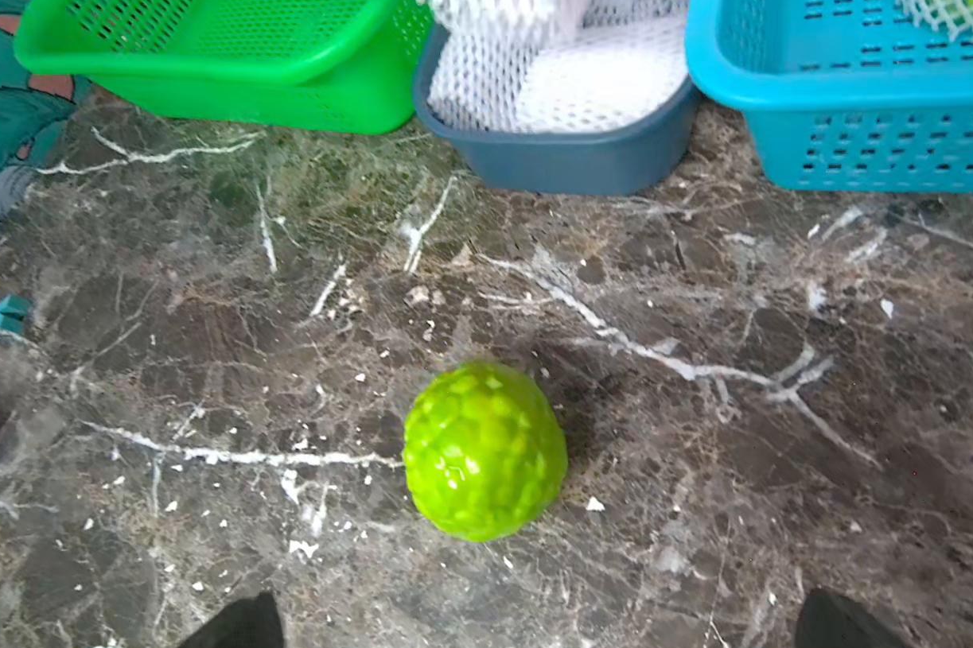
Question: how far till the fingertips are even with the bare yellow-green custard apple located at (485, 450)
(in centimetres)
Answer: 10.9cm

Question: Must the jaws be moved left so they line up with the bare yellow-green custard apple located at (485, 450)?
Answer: yes

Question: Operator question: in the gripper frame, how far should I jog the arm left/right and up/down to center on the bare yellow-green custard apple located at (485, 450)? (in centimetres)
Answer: left by 1.9cm, down by 5.1cm

